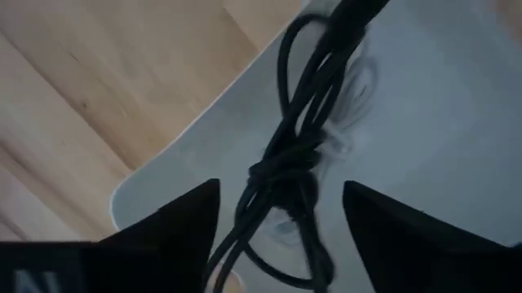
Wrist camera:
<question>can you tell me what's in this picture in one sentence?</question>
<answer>a bundled black cable is in view between two dark gripper fingers, over a pale, round-cornered surface on light wood.</answer>
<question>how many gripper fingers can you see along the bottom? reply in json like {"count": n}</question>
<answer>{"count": 2}</answer>
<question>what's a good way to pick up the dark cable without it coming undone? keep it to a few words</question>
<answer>grip it around the wrapped middle</answer>
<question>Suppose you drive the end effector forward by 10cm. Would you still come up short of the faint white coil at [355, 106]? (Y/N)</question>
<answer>N.</answer>
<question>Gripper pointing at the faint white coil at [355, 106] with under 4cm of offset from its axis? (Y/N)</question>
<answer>N.</answer>
